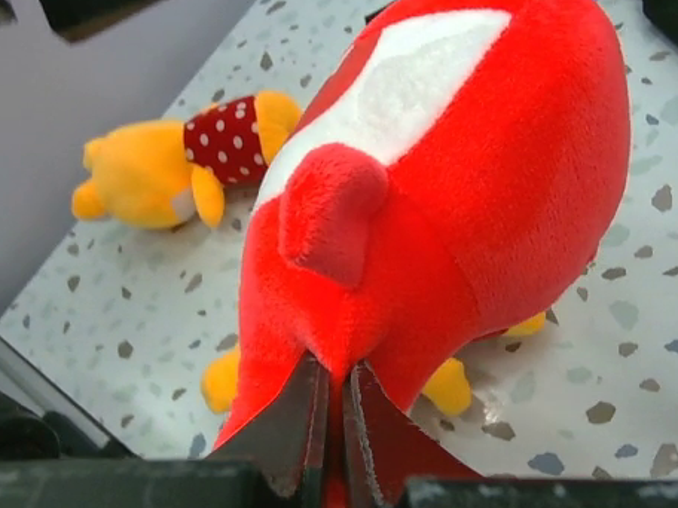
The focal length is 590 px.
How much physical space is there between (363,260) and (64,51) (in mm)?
561

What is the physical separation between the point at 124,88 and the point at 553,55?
58.1cm

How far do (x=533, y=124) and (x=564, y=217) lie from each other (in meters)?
0.03

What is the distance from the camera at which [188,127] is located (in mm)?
493

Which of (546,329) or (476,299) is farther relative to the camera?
(546,329)

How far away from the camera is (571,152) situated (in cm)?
14.2

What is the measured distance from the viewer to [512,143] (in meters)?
0.14

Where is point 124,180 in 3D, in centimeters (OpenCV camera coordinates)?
(-17.6, -6.0, 48.5)

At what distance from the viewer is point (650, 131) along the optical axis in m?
0.41

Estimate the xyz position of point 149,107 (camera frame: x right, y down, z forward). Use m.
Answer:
(-0.211, -0.162, 0.663)

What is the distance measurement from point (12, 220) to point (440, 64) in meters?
0.57

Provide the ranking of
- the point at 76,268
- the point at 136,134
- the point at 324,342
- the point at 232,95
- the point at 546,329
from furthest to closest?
the point at 232,95 > the point at 76,268 > the point at 136,134 > the point at 546,329 > the point at 324,342

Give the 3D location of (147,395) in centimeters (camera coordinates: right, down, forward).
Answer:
(-15.0, 11.1, 45.1)

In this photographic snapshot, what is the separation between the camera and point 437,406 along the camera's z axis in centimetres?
33.4

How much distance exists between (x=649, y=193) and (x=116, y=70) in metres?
0.52

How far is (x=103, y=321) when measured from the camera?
0.51m

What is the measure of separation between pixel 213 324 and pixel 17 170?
0.28 metres

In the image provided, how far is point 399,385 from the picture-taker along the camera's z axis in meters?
0.13

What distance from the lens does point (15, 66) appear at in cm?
54.6

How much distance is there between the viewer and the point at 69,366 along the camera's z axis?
1.644ft

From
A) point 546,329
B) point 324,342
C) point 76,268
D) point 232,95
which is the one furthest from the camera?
point 232,95

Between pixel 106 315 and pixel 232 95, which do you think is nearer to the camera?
pixel 106 315

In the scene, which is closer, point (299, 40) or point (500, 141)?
point (500, 141)
